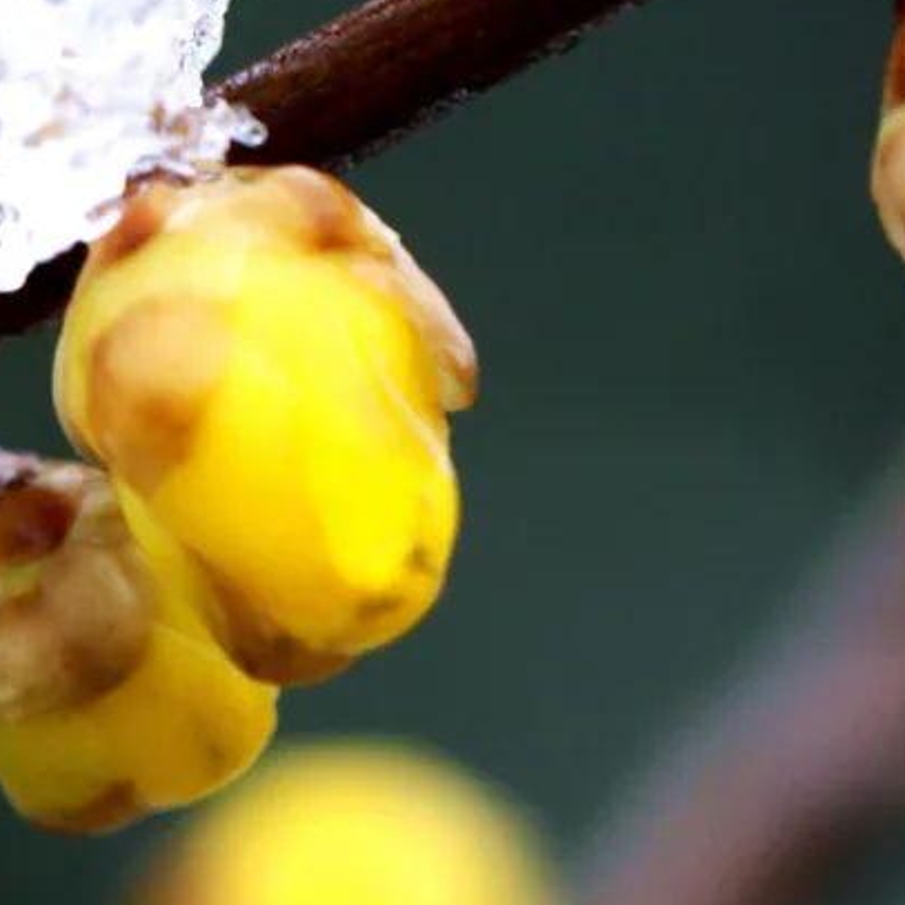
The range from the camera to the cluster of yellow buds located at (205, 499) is 12 centimeters.
